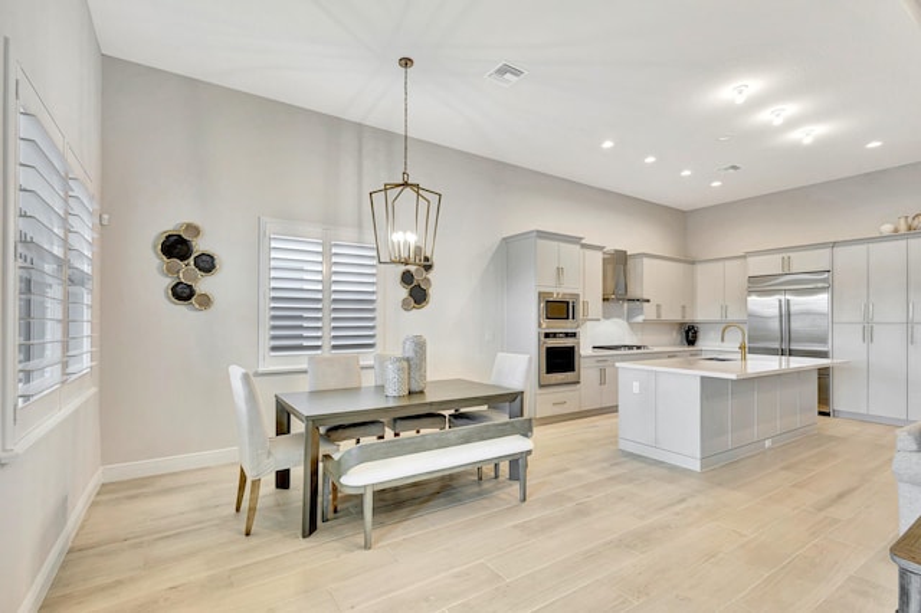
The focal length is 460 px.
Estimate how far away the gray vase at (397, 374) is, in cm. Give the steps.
Edges: (396, 356), (396, 397)
Real size: about 28.6 cm
Apparent size = 397 - 356 = 41 px
Depth = focal length * real size / apparent size = 460 * 28.6 / 41 = 320.9 cm
